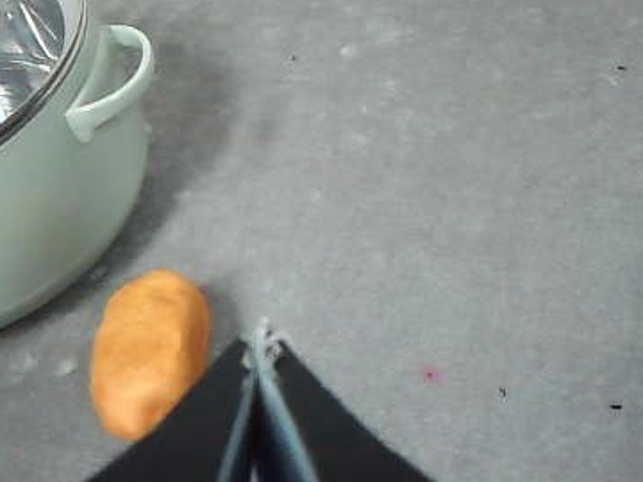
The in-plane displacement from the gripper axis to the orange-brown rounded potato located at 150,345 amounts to 5.6 centimeters left and 13.9 centimeters down.
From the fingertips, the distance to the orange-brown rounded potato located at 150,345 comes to 27.5 centimeters.
